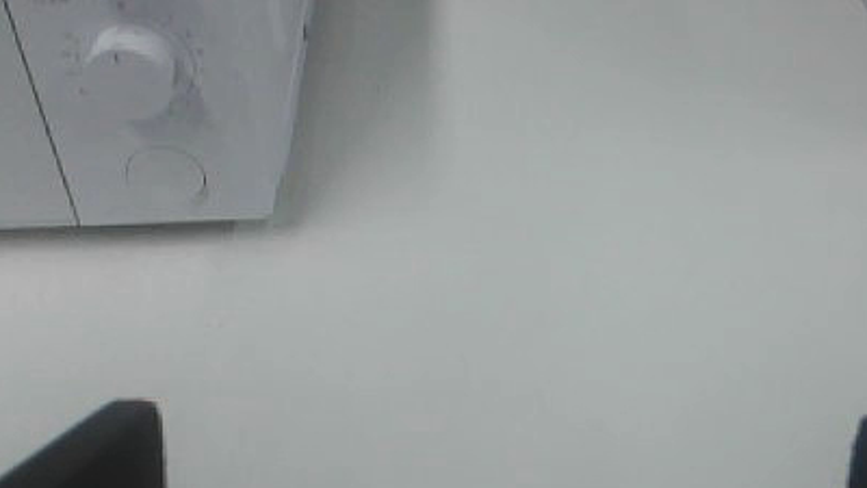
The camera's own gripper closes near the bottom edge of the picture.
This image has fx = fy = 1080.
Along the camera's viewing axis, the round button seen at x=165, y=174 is 50.6 cm out.
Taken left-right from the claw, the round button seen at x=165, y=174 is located 15.5 cm to the left.
